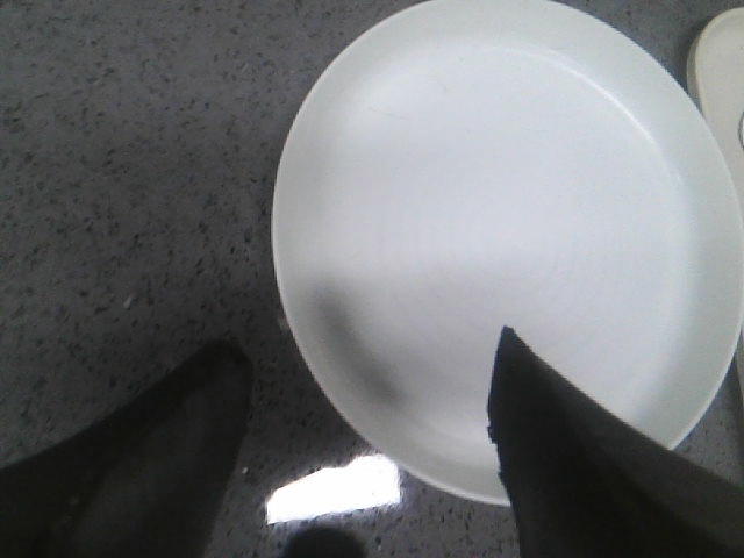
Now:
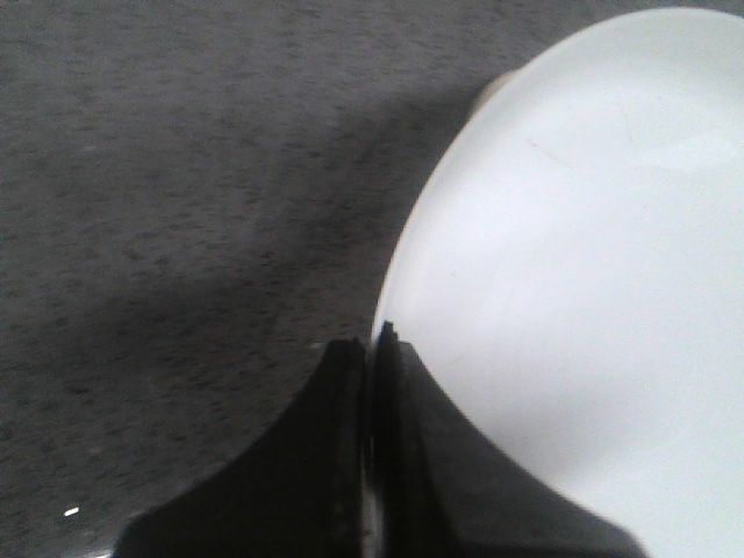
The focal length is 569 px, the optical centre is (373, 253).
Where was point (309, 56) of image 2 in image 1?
out of view
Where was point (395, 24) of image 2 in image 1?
out of view
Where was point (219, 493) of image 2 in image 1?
on the gripper
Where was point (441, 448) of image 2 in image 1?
on the gripper
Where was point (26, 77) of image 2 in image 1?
out of view
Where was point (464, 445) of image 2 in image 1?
on the gripper
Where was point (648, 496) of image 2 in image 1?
out of view
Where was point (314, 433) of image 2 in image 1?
on the gripper
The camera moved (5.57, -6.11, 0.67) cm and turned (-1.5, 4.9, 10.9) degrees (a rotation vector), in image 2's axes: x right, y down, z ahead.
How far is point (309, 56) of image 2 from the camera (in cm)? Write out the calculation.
Match in image 1: out of view, so can't triangulate
Estimated depth ≈ 25.6 cm
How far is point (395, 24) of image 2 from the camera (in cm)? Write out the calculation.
Match in image 1: out of view, so can't triangulate
Estimated depth ≈ 27.2 cm
